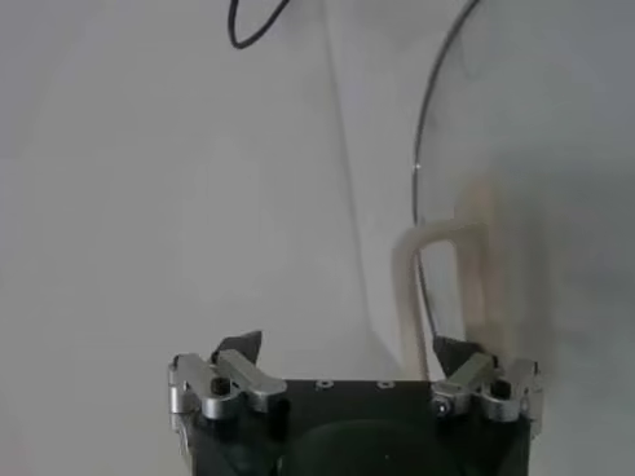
The point at (312, 362) is it farther from camera than the point at (599, 118)?
[A] Yes
[B] No
[A]
What's the camera's distance to the point at (561, 173)?
[A] 0.20 m
[B] 0.42 m
[C] 0.87 m
[A]
When you look at this picture and think about how far things are from the camera, which would you say is nearer, the point at (567, 418) or the point at (54, 83)?
[A] the point at (54, 83)
[B] the point at (567, 418)
[B]
Along the viewing direction, how far away is the point at (520, 183)?
[A] 0.11 m
[B] 0.23 m
[C] 0.33 m
[D] 0.16 m
[B]
Depth estimate for the point at (210, 136), please.
[A] 0.51 m
[B] 0.31 m
[C] 0.84 m
[A]
Straight-line distance, the point at (599, 118) to the point at (54, 83)?
[A] 1.64 m
[B] 0.92 m
[C] 0.52 m
[C]
